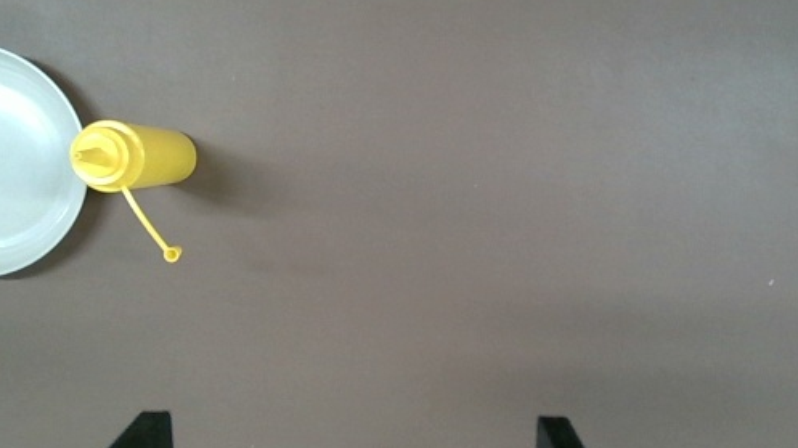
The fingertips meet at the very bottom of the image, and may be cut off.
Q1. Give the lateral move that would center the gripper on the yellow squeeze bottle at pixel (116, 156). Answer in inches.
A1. left: 7 inches

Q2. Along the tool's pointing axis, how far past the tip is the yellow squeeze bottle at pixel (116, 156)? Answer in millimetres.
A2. 247 millimetres

